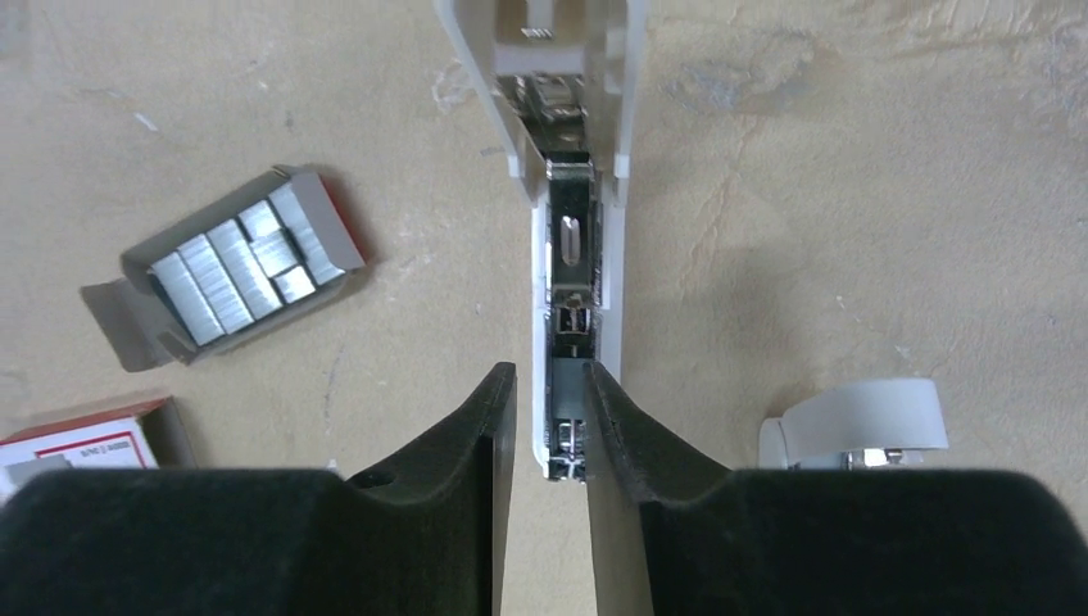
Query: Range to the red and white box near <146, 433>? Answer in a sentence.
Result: It's roughly 0.20 m from the lens.
